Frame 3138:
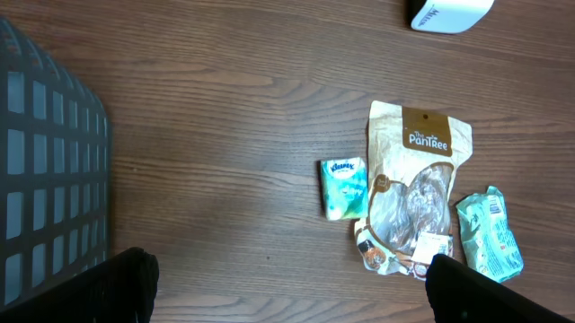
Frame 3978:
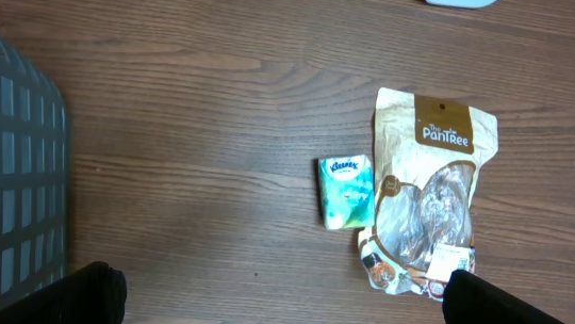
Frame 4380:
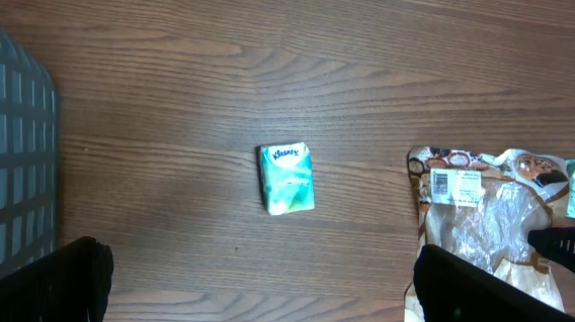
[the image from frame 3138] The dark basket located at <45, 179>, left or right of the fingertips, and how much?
17.0 cm left.
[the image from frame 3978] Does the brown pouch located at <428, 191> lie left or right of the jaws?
Right.
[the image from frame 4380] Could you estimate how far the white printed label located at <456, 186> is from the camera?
About 39.8 cm.
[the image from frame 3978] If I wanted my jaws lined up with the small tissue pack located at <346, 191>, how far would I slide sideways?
6.8 cm right.
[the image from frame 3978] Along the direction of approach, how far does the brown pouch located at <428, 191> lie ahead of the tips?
About 25.3 cm.
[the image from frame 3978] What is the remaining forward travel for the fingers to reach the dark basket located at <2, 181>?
About 11.5 cm.
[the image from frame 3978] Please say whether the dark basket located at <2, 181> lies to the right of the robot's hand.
Nope.
